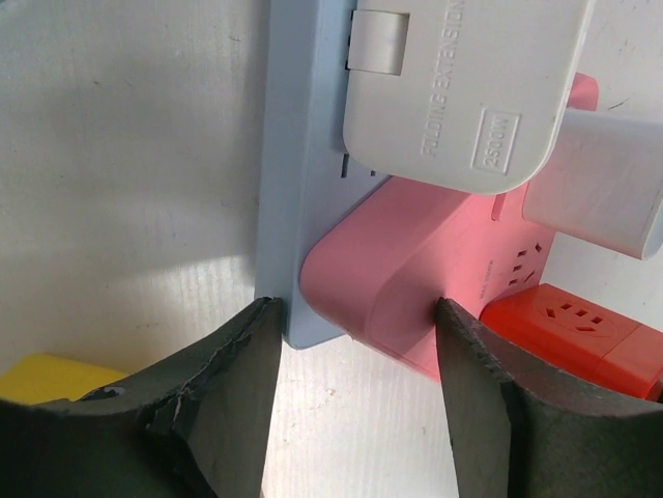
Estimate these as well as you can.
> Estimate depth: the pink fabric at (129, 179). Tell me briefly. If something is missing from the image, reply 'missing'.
missing
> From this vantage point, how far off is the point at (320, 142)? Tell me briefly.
It's roughly 13.6cm from the lens.
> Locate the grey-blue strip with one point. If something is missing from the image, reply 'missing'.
(296, 156)
